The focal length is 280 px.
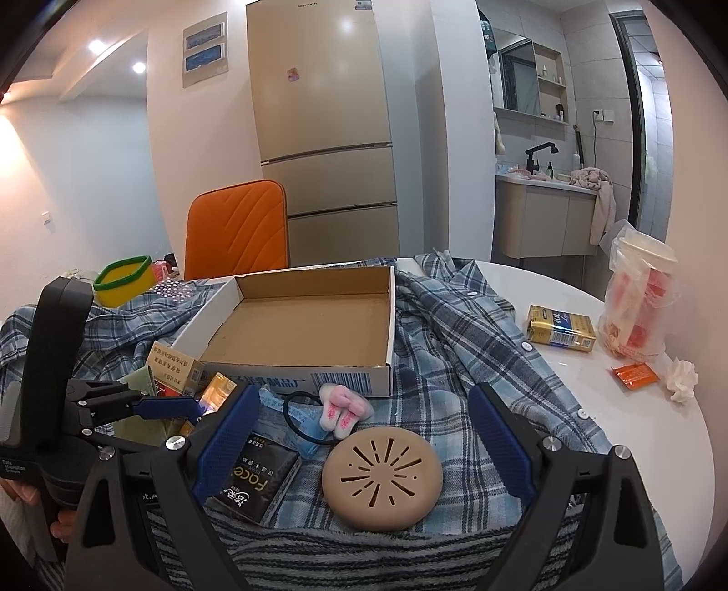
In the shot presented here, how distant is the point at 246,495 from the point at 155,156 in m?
2.007

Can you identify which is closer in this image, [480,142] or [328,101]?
[328,101]

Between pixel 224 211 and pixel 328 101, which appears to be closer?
pixel 224 211

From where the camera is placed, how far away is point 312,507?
5.94 inches

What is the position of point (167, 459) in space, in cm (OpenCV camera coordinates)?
(-5.7, 4.4, 5.7)

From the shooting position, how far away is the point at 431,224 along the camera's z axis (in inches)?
58.01

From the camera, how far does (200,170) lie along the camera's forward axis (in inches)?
52.70

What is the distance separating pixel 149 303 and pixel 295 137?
0.833m

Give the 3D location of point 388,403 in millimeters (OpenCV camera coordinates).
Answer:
(22, 84, 233)

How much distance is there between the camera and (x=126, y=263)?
43.8 centimetres

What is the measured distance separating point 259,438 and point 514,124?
194.4 cm

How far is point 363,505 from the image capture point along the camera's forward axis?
0.458ft

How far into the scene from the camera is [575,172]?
1.170 m

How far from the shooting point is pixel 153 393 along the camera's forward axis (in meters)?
0.180

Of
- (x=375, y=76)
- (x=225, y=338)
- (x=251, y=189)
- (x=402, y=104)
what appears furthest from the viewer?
(x=402, y=104)

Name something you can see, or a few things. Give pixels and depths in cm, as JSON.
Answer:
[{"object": "plaid shirt", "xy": [455, 328], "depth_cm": 27.5}, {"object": "white table", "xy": [592, 387], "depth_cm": 20.5}]

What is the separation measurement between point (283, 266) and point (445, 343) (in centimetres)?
38.5

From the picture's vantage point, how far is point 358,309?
1.173ft
